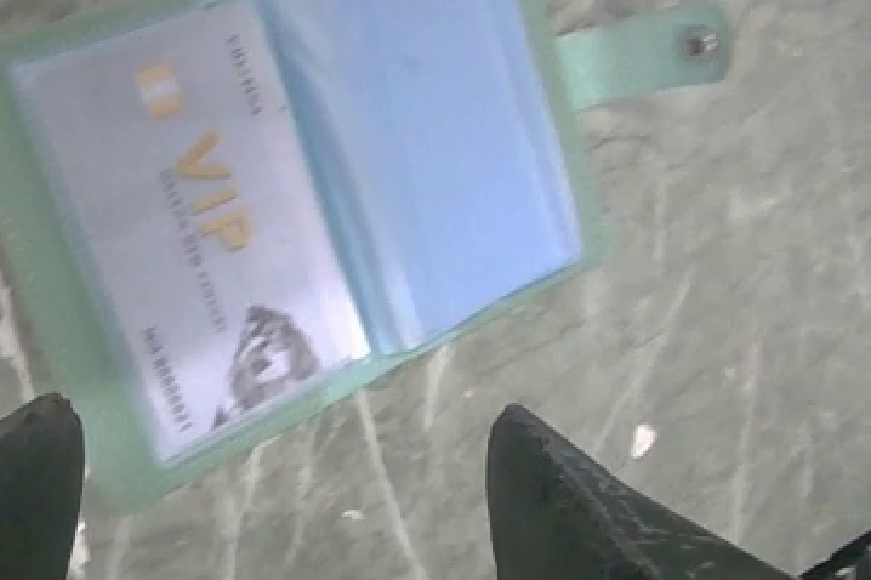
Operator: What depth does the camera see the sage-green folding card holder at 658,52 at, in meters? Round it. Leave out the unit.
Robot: 0.31
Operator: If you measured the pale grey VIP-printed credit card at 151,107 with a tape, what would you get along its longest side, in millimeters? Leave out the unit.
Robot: 90
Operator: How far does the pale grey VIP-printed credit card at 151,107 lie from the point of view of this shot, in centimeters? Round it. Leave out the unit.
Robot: 22
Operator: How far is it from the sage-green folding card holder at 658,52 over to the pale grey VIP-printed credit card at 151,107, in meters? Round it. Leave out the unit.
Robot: 0.17
